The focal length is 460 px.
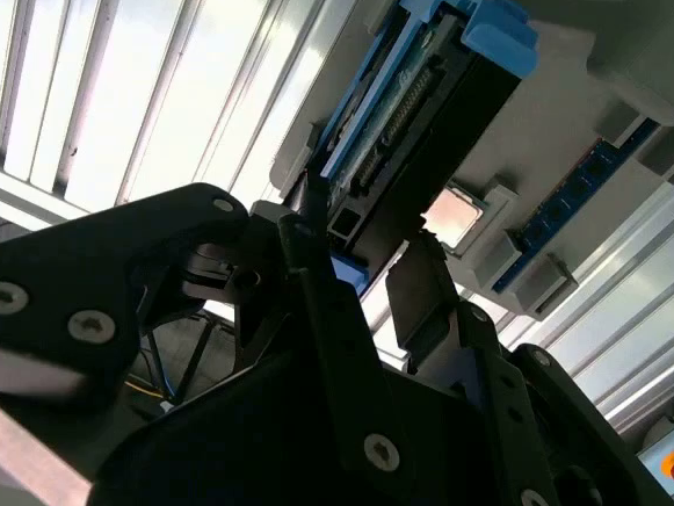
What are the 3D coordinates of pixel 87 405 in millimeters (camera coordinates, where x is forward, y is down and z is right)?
(62, 21, -34)

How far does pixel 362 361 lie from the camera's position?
0.257ft

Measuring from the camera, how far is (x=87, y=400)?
6.1 cm

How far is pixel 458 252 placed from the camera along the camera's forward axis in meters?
0.294

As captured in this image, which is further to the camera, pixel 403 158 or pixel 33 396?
pixel 403 158

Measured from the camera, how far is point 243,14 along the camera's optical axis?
0.805 feet

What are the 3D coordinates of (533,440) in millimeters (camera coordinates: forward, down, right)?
(80, 33, 34)

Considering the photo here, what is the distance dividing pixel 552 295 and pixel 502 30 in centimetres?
23.8

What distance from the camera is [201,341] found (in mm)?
1314

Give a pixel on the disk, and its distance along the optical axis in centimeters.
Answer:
(418,117), 11.6 centimeters

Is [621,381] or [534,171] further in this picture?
[621,381]

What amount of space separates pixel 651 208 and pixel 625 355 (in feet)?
0.418

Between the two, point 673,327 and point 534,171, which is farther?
point 673,327

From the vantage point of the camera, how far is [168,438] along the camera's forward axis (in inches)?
2.36

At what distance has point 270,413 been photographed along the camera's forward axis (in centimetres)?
7.1

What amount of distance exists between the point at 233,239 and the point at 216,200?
0.035 ft

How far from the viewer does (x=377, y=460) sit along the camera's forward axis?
62 mm

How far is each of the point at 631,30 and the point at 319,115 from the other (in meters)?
0.171
